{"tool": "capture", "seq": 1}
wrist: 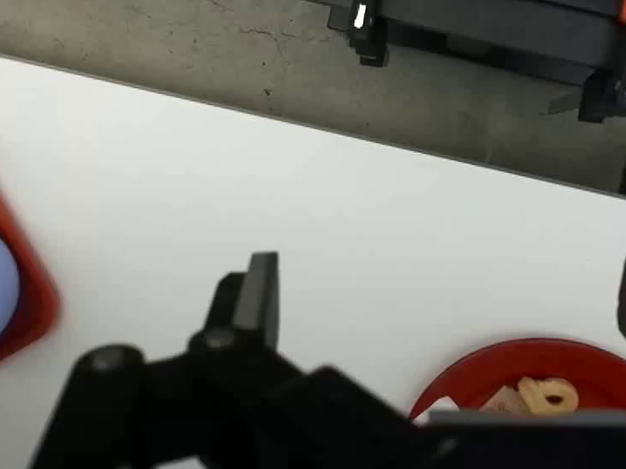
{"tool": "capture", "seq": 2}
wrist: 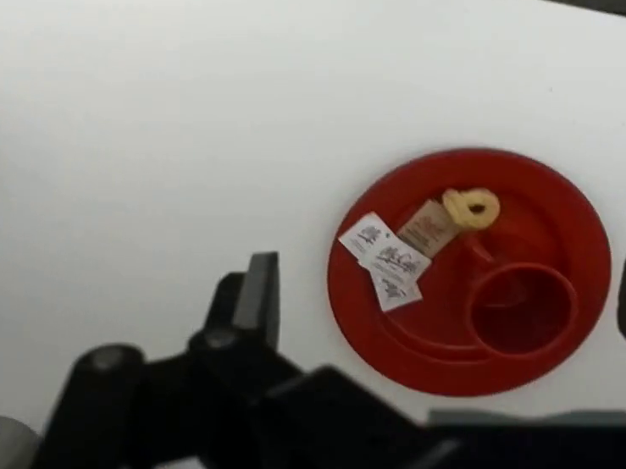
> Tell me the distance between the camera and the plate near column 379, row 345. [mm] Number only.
619
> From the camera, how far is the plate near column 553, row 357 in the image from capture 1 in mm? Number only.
546
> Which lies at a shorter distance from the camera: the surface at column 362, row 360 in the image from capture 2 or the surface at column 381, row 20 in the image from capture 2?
surface at column 381, row 20 in the image from capture 2
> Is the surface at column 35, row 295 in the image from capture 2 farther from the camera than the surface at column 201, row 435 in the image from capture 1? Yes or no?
Yes
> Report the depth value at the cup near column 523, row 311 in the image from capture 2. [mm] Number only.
594
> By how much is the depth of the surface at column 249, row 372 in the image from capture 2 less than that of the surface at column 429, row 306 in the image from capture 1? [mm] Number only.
473
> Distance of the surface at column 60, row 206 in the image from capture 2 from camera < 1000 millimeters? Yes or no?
Yes
